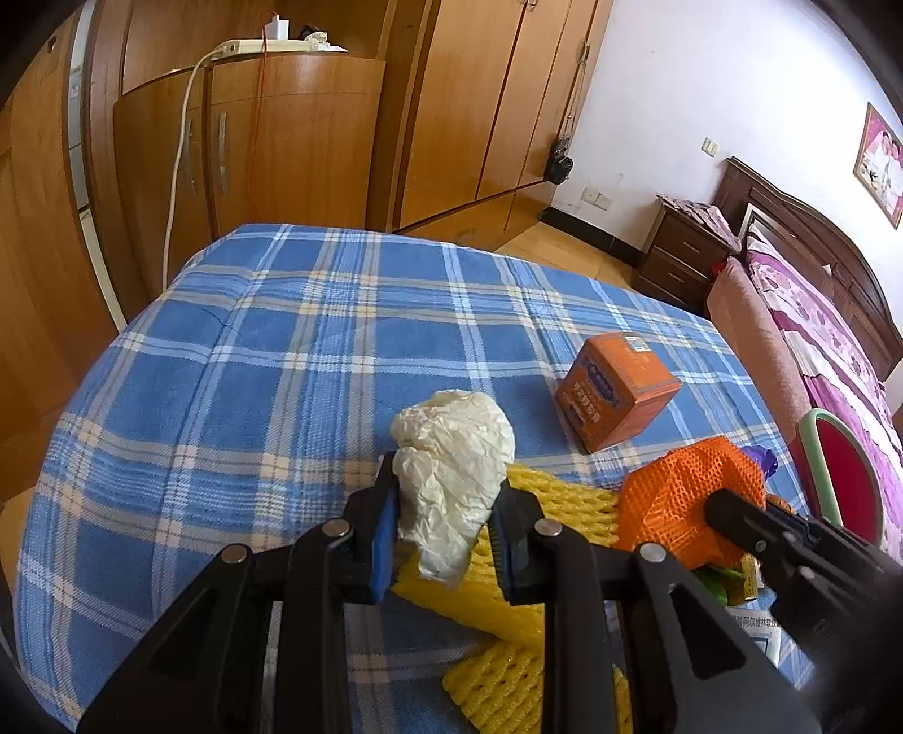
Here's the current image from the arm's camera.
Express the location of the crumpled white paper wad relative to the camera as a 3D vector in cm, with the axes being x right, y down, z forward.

(0.1, 2.6, 9.4)

